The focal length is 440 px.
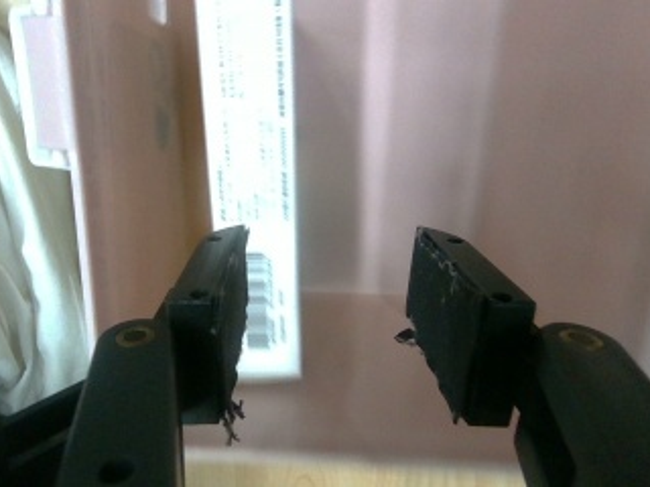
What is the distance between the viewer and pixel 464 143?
230 mm

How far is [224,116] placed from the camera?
5.27 inches

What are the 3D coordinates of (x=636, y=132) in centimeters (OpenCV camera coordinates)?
(15.2, -5.4, 22.9)

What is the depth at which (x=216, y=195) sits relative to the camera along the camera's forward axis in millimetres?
141

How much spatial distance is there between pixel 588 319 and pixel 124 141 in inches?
10.07

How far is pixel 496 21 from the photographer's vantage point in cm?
21.4

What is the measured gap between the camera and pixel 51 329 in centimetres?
27.9

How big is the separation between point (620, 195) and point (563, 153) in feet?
0.13

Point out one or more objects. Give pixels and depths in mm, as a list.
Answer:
- pink floor [484,130]: 228 mm
- carton [248,130]: 135 mm

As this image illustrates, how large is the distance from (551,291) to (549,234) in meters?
0.03

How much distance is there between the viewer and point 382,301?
0.25 meters

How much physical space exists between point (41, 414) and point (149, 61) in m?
0.13

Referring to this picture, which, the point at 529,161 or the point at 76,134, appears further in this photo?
the point at 529,161

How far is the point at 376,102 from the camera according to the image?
0.22 meters

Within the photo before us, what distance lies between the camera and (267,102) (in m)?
0.13

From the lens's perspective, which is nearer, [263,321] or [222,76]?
[222,76]

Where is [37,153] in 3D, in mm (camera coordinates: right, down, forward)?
(-75, -24, 108)

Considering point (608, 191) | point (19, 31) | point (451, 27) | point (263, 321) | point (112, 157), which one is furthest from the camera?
point (608, 191)
